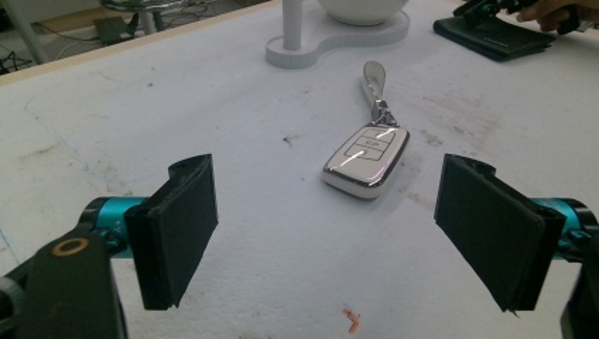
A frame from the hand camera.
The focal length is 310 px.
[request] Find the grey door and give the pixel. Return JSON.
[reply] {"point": null}
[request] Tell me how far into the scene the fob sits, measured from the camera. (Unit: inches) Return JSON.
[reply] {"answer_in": 7.6}
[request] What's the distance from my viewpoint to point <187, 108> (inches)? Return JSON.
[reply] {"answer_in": 10.4}
